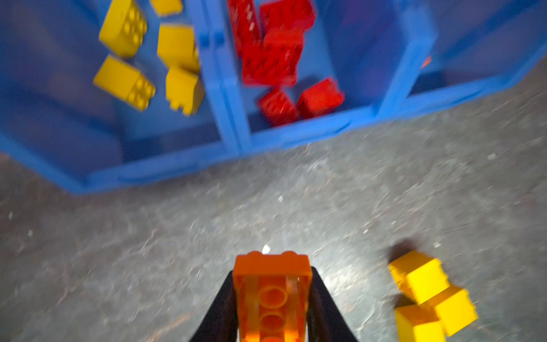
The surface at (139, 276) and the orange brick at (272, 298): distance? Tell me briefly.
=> Roughly 21.9 cm in a straight line.
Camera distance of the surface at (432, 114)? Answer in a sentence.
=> I'd say 26.1 cm.
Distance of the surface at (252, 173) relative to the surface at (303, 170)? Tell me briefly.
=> Close to 6.3 cm.
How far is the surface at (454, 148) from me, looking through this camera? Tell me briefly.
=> Approximately 25.9 cm.
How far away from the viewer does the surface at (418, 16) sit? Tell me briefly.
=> 14.4 cm from the camera.
